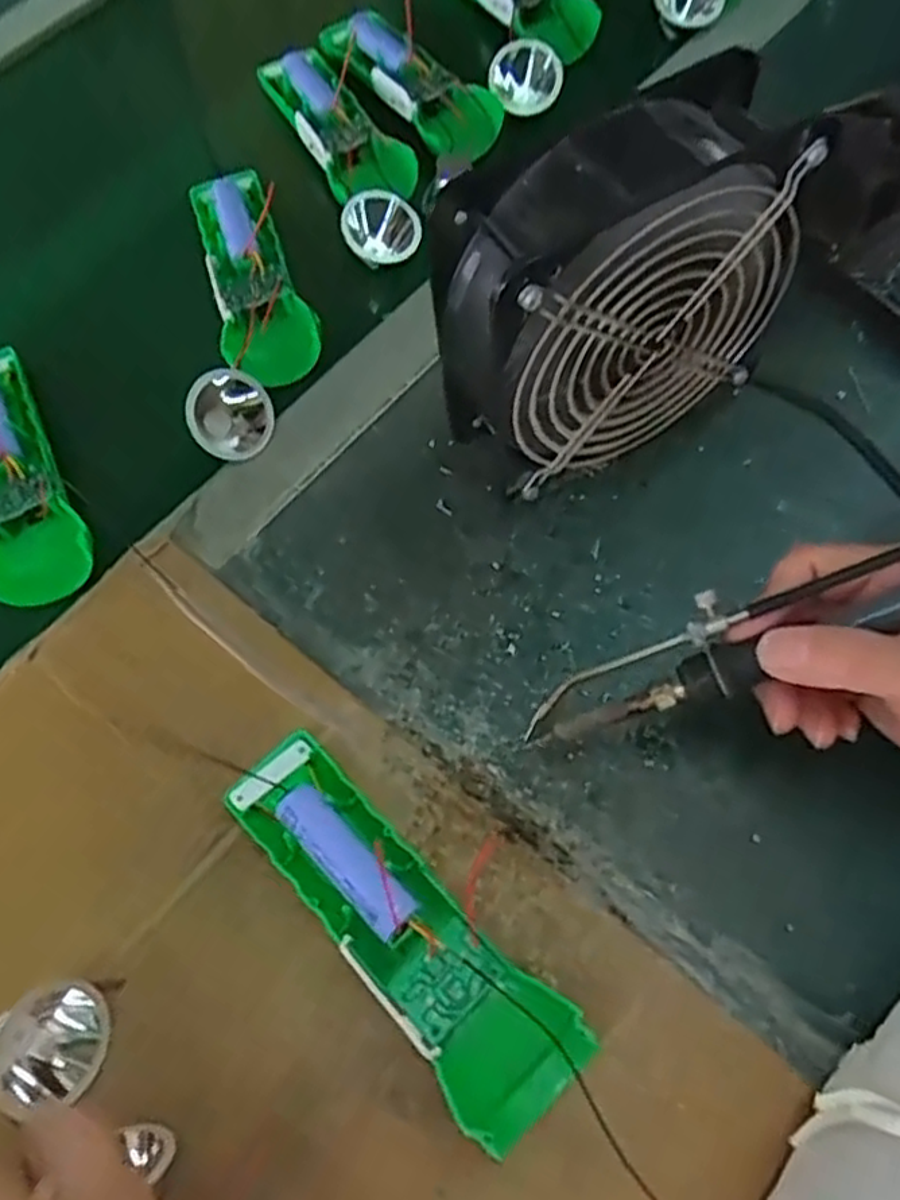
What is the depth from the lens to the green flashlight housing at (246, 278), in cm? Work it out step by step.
Opposite edges: (225, 176), (283, 387)
Actual size parallel to the image plane ≈ 12.2 cm
Size in pixels = √((283 - 225)² + (387 - 176)²) = 219 px
Focal length ≈ 860 px
Depth = focal length · actual size / size in pixels = 860 · 12.2 / 219 = 47.9 cm
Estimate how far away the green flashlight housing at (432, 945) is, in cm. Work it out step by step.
Opposite edges: (236, 782), (552, 1105)
Actual size parallel to the image plane ≈ 16.6 cm
Size in pixels = √((552 - 236)² + (1105 - 782)²) = 452 px
Depth = focal length · actual size / size in pixels = 860 · 16.6 / 452 = 31.6 cm
